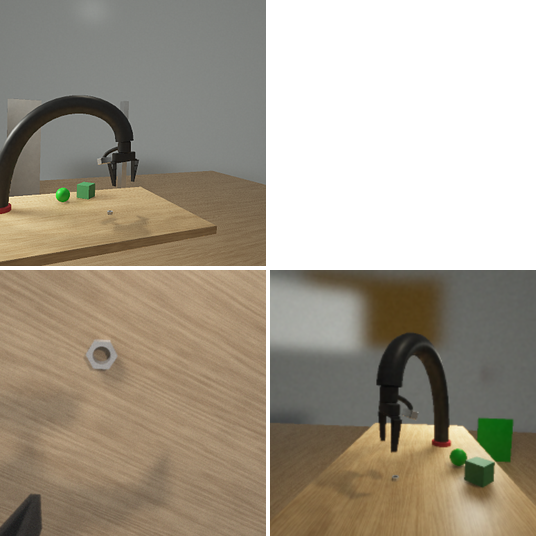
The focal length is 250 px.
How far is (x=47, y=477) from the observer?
0.719 ft

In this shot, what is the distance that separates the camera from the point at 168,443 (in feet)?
0.71

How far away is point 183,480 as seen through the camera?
232 millimetres

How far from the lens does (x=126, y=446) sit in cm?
21.4

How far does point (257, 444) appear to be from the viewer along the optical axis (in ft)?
0.73

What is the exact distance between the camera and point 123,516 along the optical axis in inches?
9.52

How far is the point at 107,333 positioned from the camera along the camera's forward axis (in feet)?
0.58

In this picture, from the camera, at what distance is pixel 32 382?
0.19m

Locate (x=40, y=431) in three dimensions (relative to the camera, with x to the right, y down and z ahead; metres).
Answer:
(-0.076, 0.023, 0.202)

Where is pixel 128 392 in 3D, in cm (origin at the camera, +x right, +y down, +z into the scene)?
(-0.4, -0.8, 19.6)

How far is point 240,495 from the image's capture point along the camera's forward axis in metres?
0.24

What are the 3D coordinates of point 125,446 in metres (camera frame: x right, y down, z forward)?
(-0.007, 0.037, 0.214)

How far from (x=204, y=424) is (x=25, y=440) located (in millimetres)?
148
